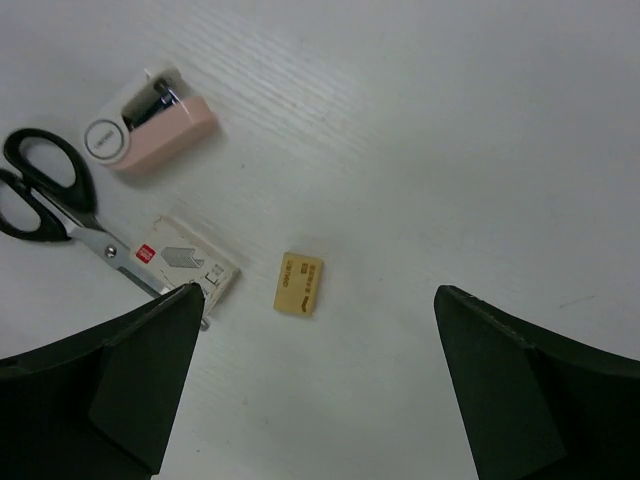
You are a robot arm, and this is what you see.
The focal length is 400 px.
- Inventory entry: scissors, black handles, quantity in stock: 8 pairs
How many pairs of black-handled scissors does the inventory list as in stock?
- The inventory lists 8 pairs in stock.
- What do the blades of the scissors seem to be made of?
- Shiny metal
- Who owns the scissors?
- Can't tell from the photo
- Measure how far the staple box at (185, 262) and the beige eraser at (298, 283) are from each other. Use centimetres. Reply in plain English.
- Roughly 6.3 cm in a straight line.
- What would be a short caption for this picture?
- Stationery on a pale tabletop
